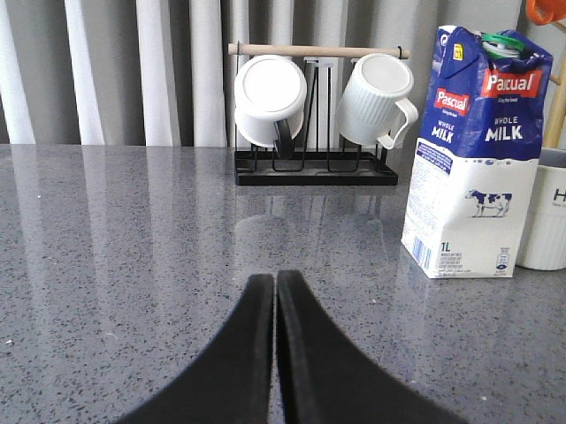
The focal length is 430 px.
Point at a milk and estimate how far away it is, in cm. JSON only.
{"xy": [473, 159], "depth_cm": 32.8}
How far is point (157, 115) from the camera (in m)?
0.738
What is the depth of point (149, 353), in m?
0.274
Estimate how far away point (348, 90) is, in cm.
55.8
